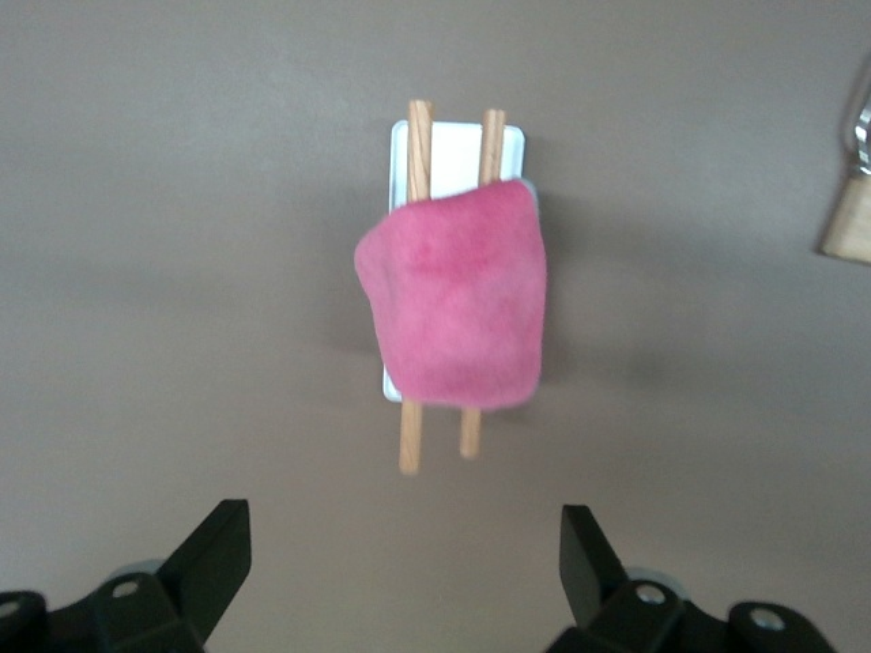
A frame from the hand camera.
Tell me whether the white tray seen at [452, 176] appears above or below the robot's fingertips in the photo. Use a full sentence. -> The white tray seen at [452, 176] appears above the robot's fingertips in the photo.
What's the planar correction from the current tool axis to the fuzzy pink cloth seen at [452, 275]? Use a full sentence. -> The gripper should go 1.8 cm to the right and 8.3 cm up.
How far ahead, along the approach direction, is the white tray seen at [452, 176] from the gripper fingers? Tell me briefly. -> Estimated 27.9 cm.
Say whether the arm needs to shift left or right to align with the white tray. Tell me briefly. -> That's right.
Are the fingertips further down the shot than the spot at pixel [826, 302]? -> Yes.
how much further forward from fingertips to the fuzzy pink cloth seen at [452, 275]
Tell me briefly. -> It's 16.5 cm.
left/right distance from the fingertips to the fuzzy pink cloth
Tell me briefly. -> Around 1.8 cm to the right.
